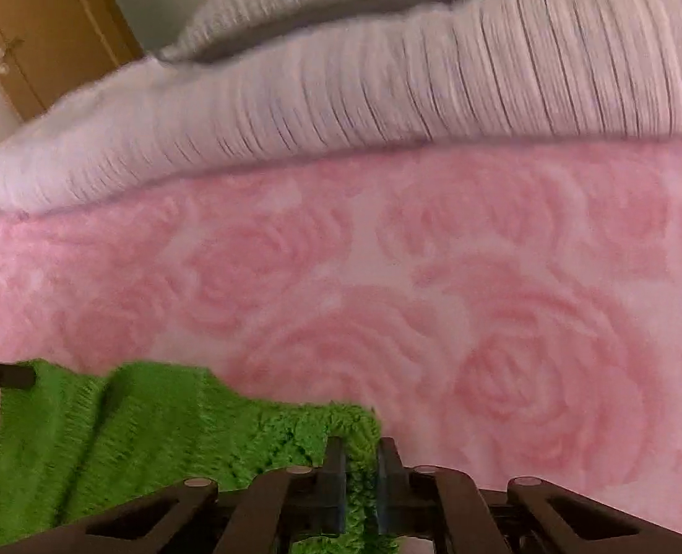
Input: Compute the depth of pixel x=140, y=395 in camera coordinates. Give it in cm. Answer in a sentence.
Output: In camera coordinates, pixel x=140, y=395 has a depth of 22.3 centimeters.
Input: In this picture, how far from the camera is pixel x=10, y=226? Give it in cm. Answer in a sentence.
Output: Along the camera's viewing axis, pixel x=10, y=226 is 68.9 centimeters out.
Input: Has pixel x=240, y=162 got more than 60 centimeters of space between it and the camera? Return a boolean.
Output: False
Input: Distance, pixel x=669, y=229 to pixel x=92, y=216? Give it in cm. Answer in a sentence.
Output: The segment joining pixel x=669, y=229 and pixel x=92, y=216 has a length of 57.7 centimeters.
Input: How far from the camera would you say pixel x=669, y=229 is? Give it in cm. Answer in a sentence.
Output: Pixel x=669, y=229 is at a depth of 20.8 centimeters.
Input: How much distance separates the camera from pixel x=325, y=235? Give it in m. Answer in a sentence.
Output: The distance between the lens and pixel x=325, y=235 is 0.301 meters.
